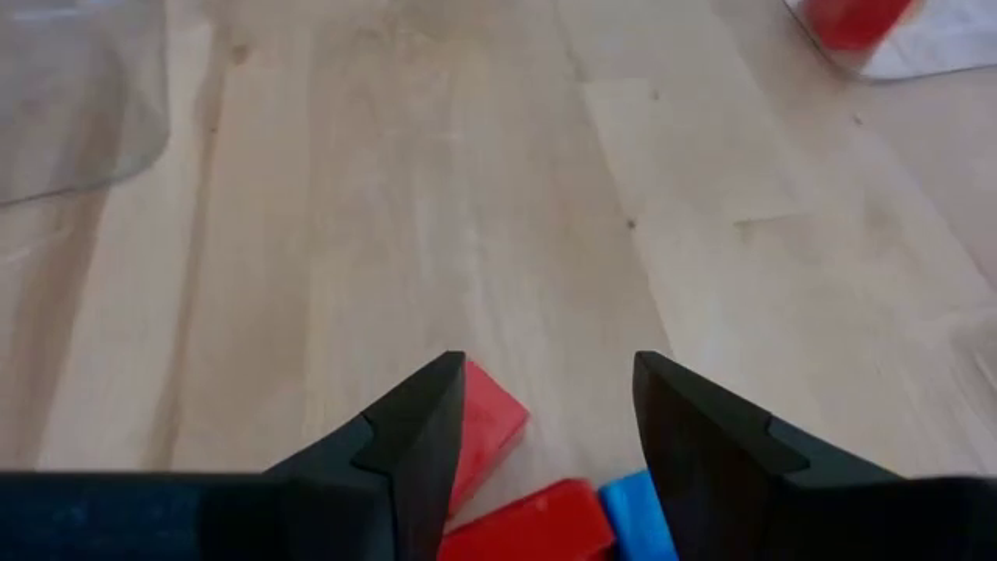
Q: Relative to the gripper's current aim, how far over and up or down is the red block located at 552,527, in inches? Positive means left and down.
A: (-0.1, 2.2)
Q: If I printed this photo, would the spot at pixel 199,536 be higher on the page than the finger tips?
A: no
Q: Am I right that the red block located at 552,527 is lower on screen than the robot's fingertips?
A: yes
